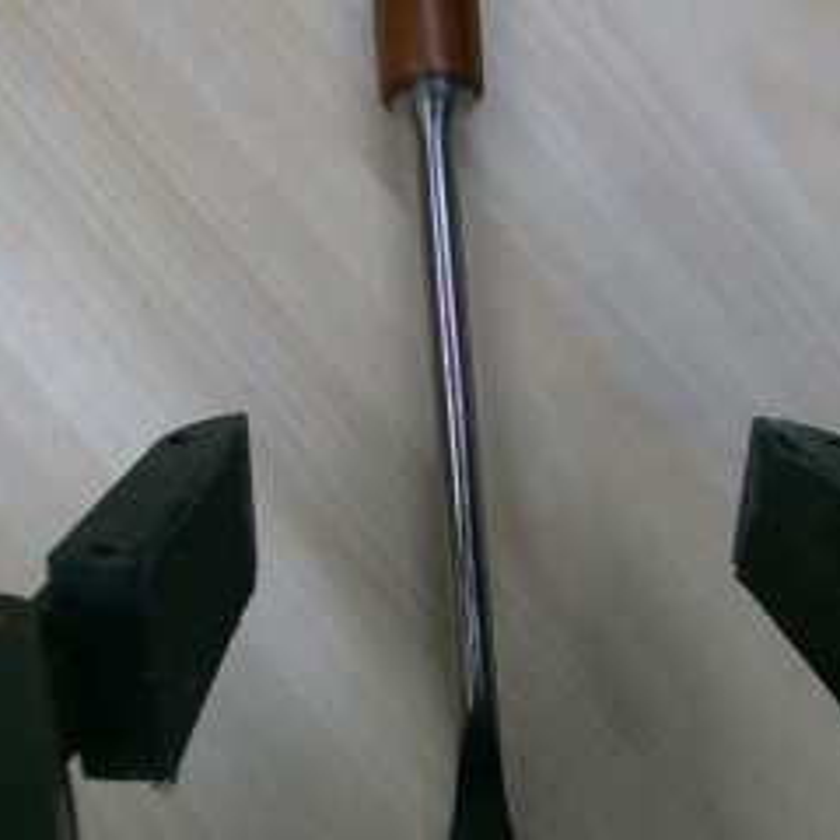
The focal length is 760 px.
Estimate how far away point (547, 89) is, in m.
0.137
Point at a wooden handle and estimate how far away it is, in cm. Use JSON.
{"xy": [449, 54], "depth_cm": 11.9}
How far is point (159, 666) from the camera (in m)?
0.068
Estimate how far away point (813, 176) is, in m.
0.136
